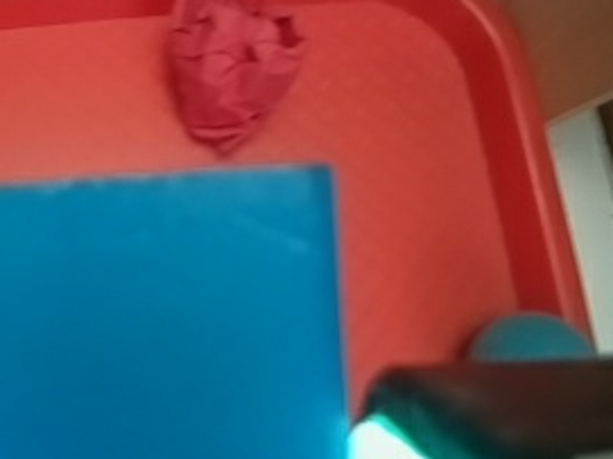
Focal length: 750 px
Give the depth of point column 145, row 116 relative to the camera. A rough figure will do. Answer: 26 centimeters
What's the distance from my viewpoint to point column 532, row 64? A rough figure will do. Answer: 30 centimeters
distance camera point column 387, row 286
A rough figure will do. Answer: 28 centimeters
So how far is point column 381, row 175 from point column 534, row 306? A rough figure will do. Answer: 7 centimeters
